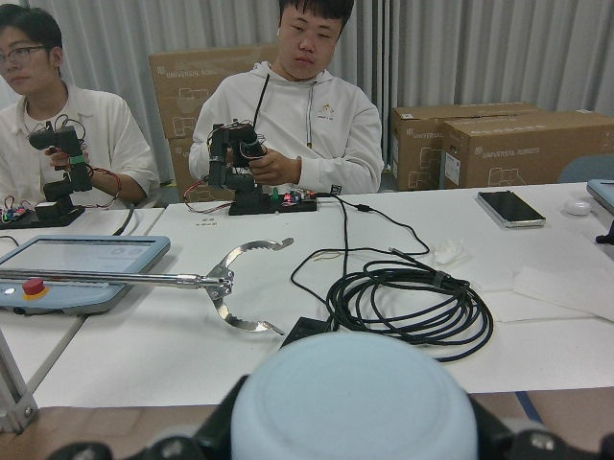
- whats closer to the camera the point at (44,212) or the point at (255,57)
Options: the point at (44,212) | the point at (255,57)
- the point at (44,212)
